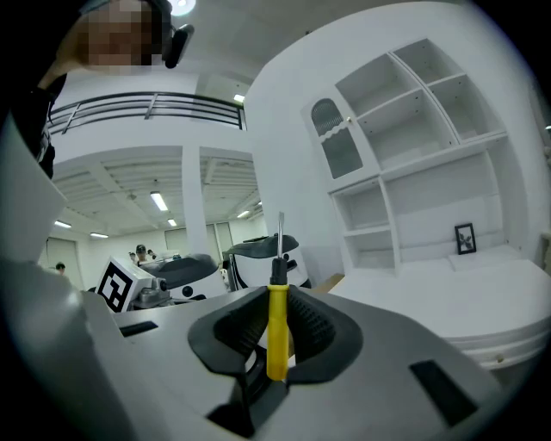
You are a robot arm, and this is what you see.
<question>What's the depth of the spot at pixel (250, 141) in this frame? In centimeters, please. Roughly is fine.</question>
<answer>approximately 206cm</answer>
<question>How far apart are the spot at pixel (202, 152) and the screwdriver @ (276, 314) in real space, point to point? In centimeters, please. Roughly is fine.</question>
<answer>approximately 220cm</answer>
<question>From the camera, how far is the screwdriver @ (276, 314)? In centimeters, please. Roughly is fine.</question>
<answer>approximately 10cm</answer>
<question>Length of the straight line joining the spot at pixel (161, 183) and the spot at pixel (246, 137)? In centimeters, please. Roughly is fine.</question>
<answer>approximately 230cm</answer>
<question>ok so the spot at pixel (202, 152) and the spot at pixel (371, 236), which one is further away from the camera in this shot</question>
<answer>the spot at pixel (202, 152)</answer>
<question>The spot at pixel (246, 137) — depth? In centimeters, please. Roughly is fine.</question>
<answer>approximately 205cm</answer>
